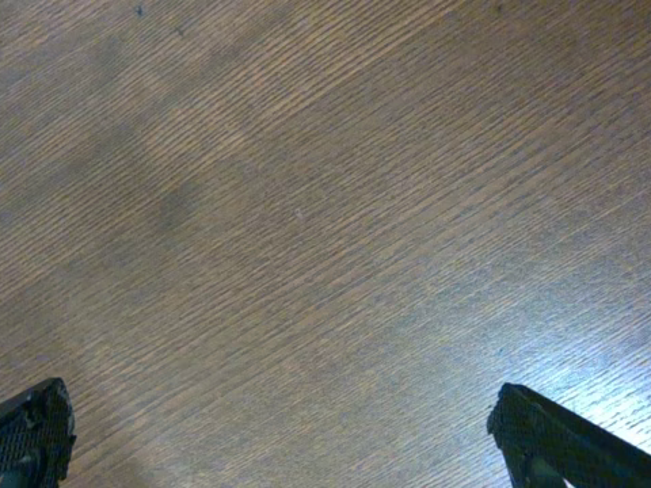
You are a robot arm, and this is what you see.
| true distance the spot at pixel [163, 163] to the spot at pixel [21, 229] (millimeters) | 85 |
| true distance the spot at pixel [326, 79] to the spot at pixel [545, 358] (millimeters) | 176 |
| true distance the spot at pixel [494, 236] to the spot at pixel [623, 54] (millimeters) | 110 |
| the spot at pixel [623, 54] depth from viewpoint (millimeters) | 230 |
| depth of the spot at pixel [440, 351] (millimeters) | 224 |
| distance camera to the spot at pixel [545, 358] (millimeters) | 225 |
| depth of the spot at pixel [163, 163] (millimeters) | 222 |
